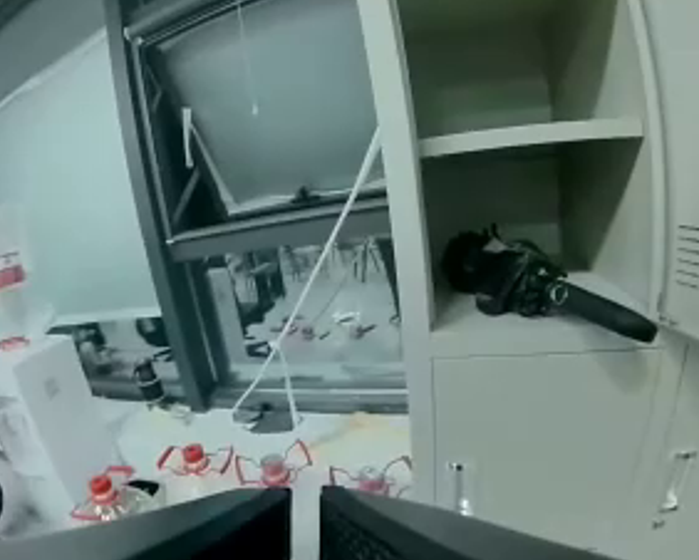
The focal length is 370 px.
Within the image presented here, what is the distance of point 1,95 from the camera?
1.493m

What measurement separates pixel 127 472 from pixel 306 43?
4.931 ft

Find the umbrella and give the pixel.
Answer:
[546, 283]

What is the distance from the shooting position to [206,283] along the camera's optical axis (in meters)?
1.482

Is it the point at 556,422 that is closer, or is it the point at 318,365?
the point at 556,422

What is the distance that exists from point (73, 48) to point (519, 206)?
6.352 feet

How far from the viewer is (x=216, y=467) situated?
0.938 metres

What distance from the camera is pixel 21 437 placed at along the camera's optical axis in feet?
2.987

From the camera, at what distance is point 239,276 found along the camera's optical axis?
1473 mm

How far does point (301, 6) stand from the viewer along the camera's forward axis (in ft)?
3.688

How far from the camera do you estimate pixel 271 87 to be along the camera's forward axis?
4.110 feet

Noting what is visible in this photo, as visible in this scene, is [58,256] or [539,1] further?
[58,256]

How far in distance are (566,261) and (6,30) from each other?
2.792 metres

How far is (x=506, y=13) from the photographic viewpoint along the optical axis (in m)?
0.576

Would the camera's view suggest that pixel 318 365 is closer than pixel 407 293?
No

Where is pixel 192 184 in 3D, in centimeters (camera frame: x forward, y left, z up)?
(141.1, 62.4, 39.3)

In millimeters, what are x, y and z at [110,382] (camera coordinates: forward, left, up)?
(1624, 1207, -510)

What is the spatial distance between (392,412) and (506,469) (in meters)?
0.827
